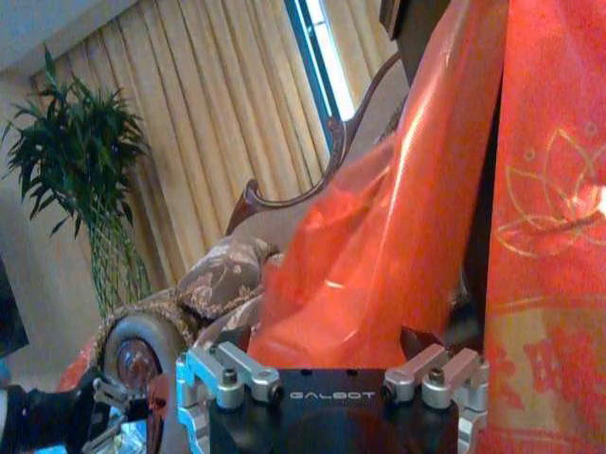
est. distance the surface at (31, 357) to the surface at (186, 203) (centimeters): 126
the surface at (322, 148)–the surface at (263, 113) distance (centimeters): 52
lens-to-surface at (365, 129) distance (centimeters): 183
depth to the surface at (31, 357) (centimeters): 199
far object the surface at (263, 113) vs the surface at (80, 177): surface at (263, 113)
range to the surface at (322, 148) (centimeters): 239
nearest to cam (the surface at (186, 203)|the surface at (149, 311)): surface at (149, 311)
